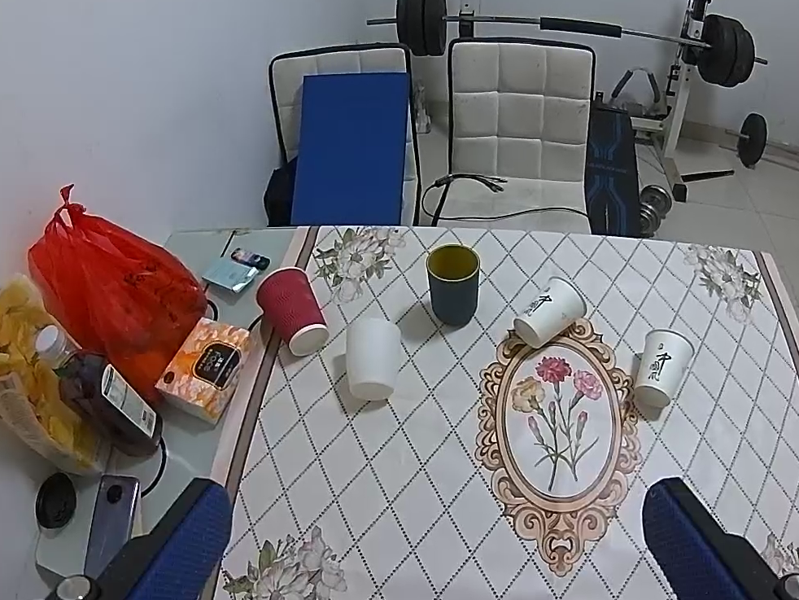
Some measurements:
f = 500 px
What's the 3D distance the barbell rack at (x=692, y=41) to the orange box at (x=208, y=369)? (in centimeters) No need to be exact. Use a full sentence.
distance from the barbell rack at (x=692, y=41) to the orange box at (x=208, y=369) is roughly 219 cm
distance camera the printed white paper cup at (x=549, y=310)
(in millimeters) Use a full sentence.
Relative to the camera, the printed white paper cup at (x=549, y=310) sits at a depth of 670 mm.
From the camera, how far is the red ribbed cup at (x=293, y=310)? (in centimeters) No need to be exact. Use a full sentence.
Measured from the camera, the red ribbed cup at (x=293, y=310) is 68 cm away.
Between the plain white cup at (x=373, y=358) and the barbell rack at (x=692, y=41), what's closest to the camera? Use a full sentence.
When the plain white cup at (x=373, y=358) and the barbell rack at (x=692, y=41) are compared by distance to the camera, the closer is the plain white cup.
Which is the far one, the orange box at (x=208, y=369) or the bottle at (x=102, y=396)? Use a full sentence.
Depth comparison of the orange box at (x=208, y=369) and the bottle at (x=102, y=396): the farther is the orange box.
